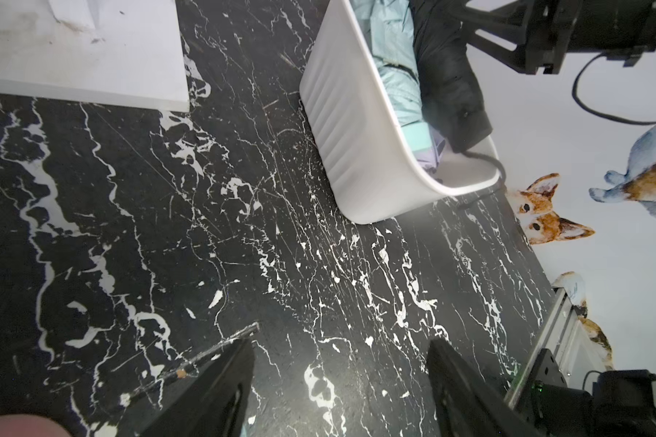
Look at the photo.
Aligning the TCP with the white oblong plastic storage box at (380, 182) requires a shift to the right.
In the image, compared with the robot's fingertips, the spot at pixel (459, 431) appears lower.
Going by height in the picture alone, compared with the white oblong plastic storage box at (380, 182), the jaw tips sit lower.
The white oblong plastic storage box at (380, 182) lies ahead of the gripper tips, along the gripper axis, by 6.2 in.
